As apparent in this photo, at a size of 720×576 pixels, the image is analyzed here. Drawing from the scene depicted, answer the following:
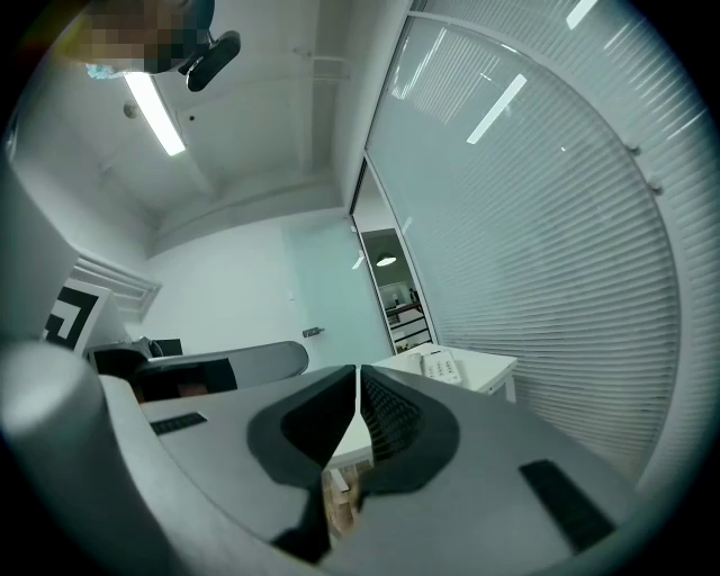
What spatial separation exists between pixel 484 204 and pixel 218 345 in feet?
8.239

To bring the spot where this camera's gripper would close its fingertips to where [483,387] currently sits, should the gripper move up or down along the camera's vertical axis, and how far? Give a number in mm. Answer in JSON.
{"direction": "down", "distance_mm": 248}

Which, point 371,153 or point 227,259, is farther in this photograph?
point 227,259

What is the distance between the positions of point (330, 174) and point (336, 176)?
0.310m

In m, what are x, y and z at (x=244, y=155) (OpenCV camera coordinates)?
(-1.646, -1.798, 1.768)

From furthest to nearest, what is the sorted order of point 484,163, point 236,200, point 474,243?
point 236,200 → point 474,243 → point 484,163

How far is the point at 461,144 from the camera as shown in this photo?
1.713 ft

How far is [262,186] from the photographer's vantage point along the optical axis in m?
2.200

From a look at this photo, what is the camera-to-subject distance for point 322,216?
2.105 m

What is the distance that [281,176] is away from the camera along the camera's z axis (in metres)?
2.296

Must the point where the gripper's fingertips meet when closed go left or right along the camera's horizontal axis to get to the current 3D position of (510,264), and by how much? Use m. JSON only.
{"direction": "right", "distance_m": 0.553}

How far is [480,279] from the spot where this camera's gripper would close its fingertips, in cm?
75.8

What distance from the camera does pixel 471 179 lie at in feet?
1.806

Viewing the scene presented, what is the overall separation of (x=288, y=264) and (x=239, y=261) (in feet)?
2.066

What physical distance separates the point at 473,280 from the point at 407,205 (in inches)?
24.32

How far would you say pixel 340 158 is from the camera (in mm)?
1896

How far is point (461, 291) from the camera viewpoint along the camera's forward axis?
77.3 cm

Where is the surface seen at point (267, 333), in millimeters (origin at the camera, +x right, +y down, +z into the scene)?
(-1022, 543, 1659)

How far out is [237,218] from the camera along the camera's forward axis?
6.689 ft

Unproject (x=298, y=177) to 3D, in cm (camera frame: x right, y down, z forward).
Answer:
(-101.0, -170.5, 237.3)

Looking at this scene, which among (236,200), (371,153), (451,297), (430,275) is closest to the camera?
(451,297)

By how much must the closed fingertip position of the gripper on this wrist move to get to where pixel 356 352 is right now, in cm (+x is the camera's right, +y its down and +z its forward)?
(-5.5, 70.5, 167.1)

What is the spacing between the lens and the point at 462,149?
527 mm

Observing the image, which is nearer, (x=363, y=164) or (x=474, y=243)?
(x=474, y=243)

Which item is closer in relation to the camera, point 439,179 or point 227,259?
point 439,179

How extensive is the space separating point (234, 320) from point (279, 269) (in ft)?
2.545

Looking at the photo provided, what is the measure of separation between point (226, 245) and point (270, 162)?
141.4 cm
